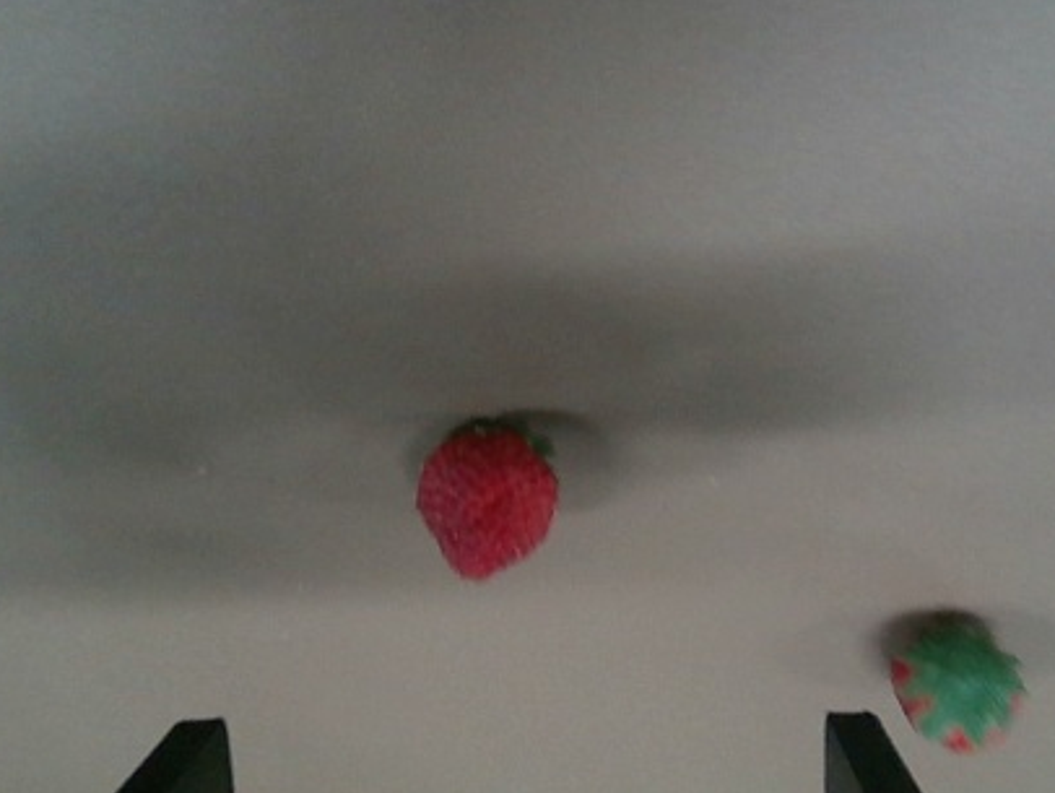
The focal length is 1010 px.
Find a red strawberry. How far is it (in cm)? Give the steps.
Location: (489, 479)
Edges: (455, 429), (524, 554)
Apparent span = sqrt((524 - 455)**2 + (554 - 429)**2) = 143 px
True span ~ 3.3 cm
Distance = focal length * true span / apparent span = 1010 * 3.3 / 143 = 23.3 cm
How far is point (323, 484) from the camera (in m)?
0.25
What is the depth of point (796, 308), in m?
0.21
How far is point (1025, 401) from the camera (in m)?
0.23
